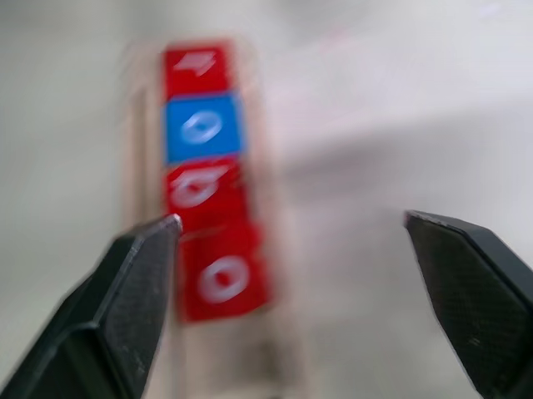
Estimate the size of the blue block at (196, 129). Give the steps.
Physical size ≈ 3.2 cm
Endpoints: (166, 132), (241, 125)
Size in pixels = √((241 - 166)² + (132 - 125)²) = 75 px
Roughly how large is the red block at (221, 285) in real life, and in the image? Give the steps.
Physical size ≈ 3.1 cm
Endpoints: (211, 230), (227, 316)
Size in pixels = √((227 - 211)² + (316 - 230)²) = 87 px
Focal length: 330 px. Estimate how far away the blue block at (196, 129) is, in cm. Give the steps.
Distance from the camera = focal length × physical size / size in pixels = 330 × 3.2 / 75 = 14.1 cm
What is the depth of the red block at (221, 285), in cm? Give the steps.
Distance from the camera = focal length × physical size / size in pixels = 330 × 3.1 / 87 = 11.8 cm
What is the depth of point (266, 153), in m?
0.142
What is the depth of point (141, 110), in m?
0.148
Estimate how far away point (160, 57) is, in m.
0.158
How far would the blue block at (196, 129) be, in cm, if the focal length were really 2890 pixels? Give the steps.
Distance from the camera = focal length × physical size / size in pixels = 2890 × 3.2 / 75 = 123.3 cm
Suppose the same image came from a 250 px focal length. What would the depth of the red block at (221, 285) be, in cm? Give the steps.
Distance from the camera = focal length × physical size / size in pixels = 250 × 3.1 / 87 = 8.9 cm
